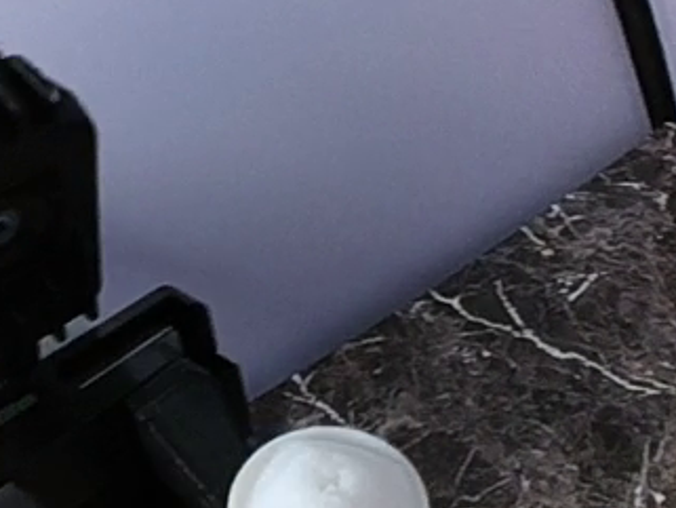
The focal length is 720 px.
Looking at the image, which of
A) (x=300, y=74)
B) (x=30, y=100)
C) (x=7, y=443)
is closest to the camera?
(x=30, y=100)

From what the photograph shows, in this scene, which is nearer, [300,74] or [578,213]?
[300,74]

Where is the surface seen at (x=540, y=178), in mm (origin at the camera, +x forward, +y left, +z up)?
(792, -228, 83)

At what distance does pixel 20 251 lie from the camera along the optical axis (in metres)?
0.11

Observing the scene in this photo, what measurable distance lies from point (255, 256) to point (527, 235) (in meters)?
0.28

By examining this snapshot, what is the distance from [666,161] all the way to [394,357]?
35.7cm

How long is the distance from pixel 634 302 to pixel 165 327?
19.92 inches

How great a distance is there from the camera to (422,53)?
0.69 m

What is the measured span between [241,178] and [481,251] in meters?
0.29

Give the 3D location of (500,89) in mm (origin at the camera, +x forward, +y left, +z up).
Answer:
(735, -172, 171)

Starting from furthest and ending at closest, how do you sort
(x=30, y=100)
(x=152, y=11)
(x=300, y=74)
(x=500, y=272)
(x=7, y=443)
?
1. (x=500, y=272)
2. (x=300, y=74)
3. (x=152, y=11)
4. (x=7, y=443)
5. (x=30, y=100)

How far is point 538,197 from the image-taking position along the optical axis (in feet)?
2.62

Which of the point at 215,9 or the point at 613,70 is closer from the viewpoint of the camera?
the point at 215,9

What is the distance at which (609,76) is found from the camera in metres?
0.78

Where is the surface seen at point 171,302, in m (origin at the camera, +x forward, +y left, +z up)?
(0.176, 0.041, -0.012)

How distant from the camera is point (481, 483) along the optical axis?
0.51 metres

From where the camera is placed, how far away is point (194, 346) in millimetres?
178

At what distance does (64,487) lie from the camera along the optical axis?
0.14m

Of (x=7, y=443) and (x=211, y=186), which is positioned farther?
(x=211, y=186)

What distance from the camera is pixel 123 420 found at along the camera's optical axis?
0.15 m

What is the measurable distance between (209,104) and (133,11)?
0.11 metres

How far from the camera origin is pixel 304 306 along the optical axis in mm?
747

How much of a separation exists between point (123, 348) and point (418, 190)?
23.55 inches
